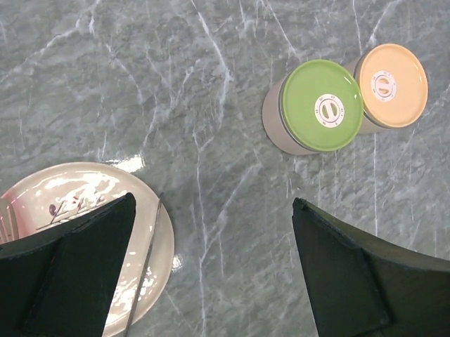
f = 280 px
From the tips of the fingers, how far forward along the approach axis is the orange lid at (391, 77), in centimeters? 25.6 cm
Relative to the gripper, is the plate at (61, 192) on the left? yes
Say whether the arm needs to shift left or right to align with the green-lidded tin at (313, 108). right
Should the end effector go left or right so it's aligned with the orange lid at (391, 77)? right
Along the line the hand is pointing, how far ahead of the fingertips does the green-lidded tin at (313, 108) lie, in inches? 7.7 in
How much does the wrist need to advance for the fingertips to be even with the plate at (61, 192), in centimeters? 9.8 cm
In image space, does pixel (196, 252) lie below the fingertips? yes
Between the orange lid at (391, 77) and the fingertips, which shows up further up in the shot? the orange lid at (391, 77)
